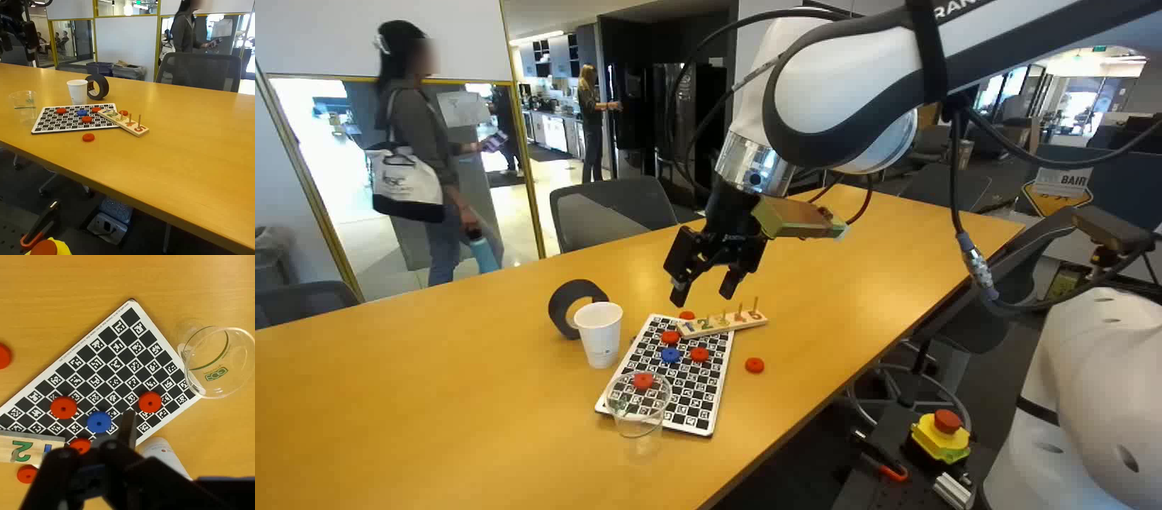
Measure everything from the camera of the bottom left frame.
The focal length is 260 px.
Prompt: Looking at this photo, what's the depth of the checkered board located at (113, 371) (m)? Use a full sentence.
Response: The distance between the lens and the checkered board located at (113, 371) is 0.391 m.

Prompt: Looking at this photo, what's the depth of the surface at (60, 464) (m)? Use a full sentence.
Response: The distance between the lens and the surface at (60, 464) is 0.104 m.

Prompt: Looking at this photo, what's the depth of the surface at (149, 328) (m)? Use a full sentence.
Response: The distance between the lens and the surface at (149, 328) is 0.367 m.

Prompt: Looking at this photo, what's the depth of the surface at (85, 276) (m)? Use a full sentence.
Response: The distance between the lens and the surface at (85, 276) is 0.334 m.

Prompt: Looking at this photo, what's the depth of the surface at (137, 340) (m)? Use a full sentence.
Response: The distance between the lens and the surface at (137, 340) is 0.373 m.

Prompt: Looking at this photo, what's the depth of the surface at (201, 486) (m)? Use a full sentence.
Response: The distance between the lens and the surface at (201, 486) is 0.087 m.

